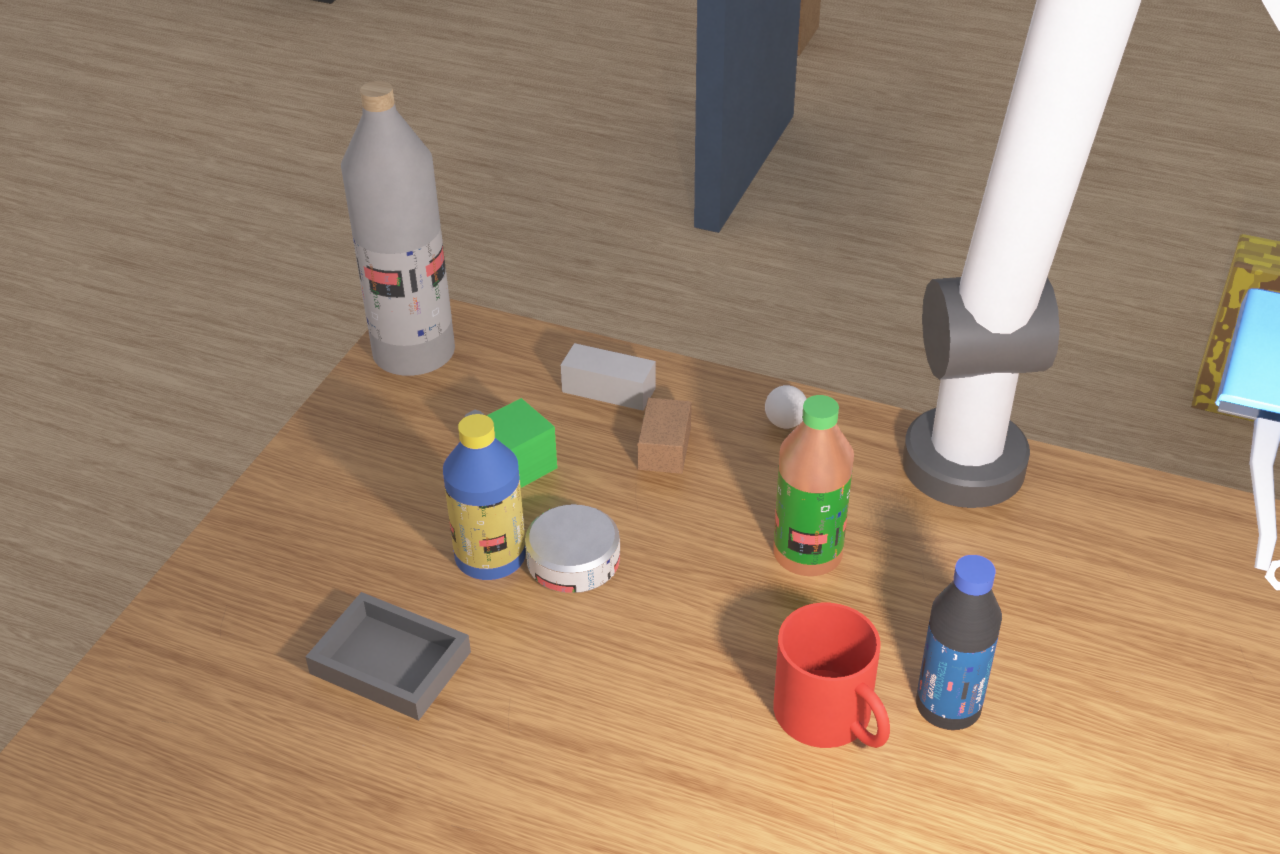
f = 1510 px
Question: I need the actual distance from the tray at (389,655) to the block at (608,376), not the on-screen one.
a: 0.70 m
b: 0.38 m
Answer: b: 0.38 m

Question: Which has more distance from the camera: the tray at (389,655) or the block at (608,376)?
a: the tray
b: the block
Answer: b: the block

Question: What's the distance to the bottle at (960,647) from the camera position?
a: 0.30 m
b: 0.59 m
c: 1.16 m
d: 0.15 m
Answer: c: 1.16 m

Question: Between the bottle at (960,647) and the surface at (391,283), how far is it?
a: 0.43 m
b: 0.68 m
c: 1.07 m
Answer: b: 0.68 m

Question: What depth would a depth sensor at the camera report for the surface at (391,283)?
a: 0.79 m
b: 0.41 m
c: 1.50 m
Answer: c: 1.50 m

Question: What's the z-distance of the surface at (595,151) from the camera?
a: 0.68 m
b: 0.31 m
c: 3.20 m
d: 1.47 m
Answer: c: 3.20 m

Question: The surface at (795,397) is how far from the camera?
a: 0.29 m
b: 1.48 m
c: 0.50 m
d: 0.87 m
Answer: b: 1.48 m

